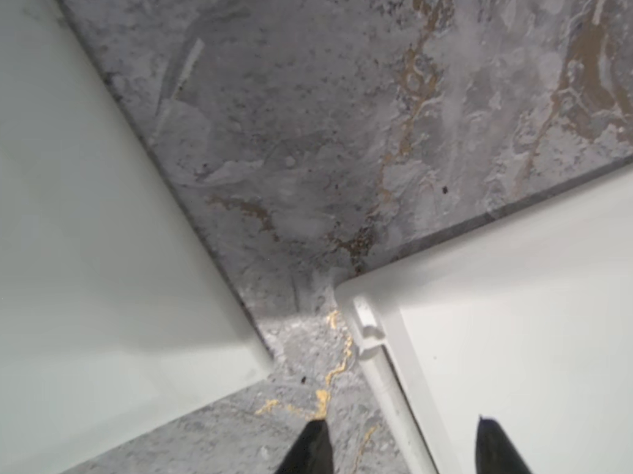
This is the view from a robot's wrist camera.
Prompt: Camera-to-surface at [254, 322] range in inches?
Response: 5.0 inches

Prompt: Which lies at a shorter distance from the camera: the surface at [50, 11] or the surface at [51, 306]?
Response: the surface at [50, 11]

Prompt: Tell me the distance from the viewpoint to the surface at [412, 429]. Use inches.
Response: 5.5 inches

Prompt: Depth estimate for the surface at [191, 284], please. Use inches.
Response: 4.8 inches

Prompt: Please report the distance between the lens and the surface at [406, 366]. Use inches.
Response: 5.1 inches

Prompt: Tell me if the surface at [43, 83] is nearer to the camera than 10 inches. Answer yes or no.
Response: yes

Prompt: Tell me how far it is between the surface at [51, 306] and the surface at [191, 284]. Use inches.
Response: 1.3 inches

